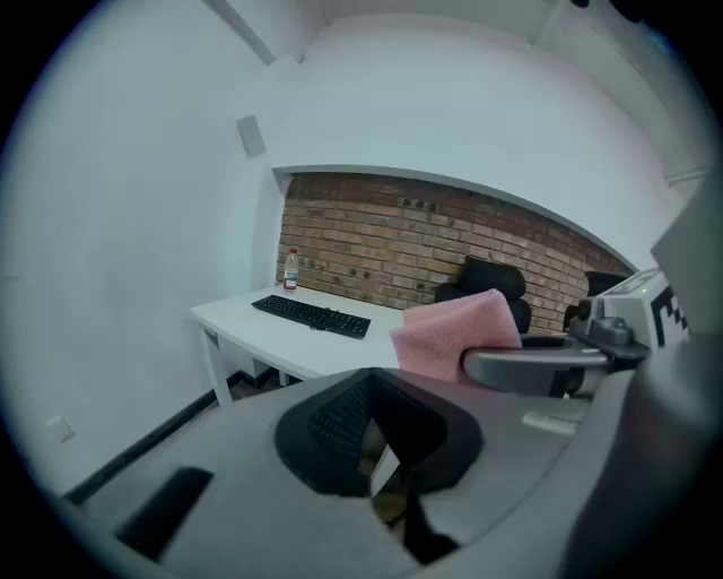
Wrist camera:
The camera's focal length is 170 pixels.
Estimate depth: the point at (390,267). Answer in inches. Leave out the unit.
34.8
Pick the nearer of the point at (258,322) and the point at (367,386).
point at (367,386)
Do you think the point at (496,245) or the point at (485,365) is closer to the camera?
point at (485,365)
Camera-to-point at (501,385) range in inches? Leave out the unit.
3.5
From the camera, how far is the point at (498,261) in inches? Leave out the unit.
30.0
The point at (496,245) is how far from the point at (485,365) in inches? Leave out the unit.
36.5
